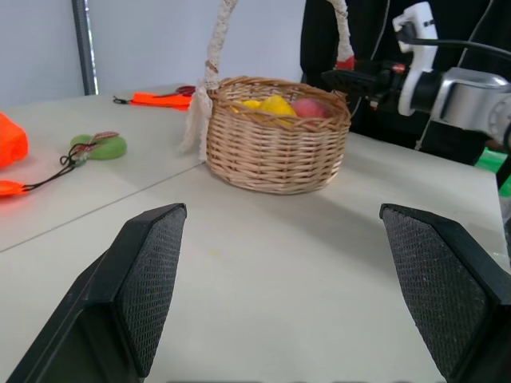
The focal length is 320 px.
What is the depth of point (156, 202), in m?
0.343
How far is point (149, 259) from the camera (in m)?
0.072
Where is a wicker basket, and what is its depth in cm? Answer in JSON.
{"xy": [259, 151], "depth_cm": 36.4}
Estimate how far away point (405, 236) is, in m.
0.088
